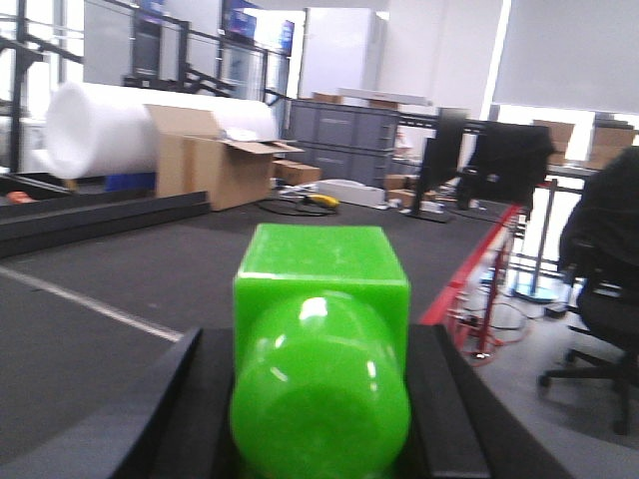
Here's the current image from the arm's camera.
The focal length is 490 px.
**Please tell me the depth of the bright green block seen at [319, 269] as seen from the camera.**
Looks like 9.9 cm.

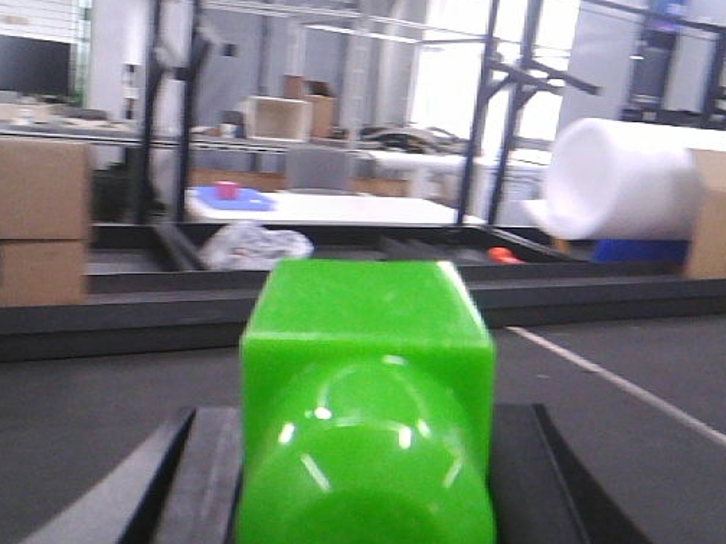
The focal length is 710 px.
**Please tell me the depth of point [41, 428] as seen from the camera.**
Looks like 76.7 cm.

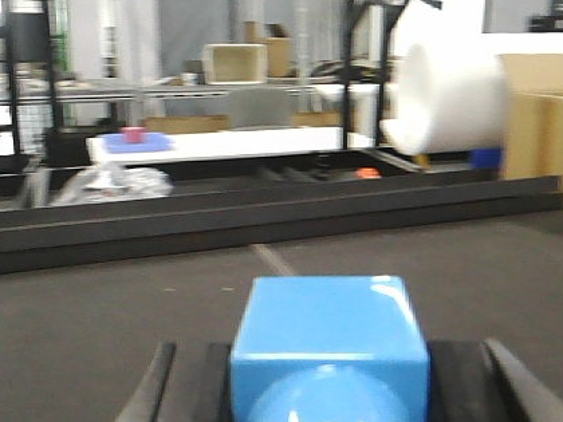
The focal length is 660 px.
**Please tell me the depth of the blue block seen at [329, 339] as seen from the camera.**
Looks like 10.3 cm.

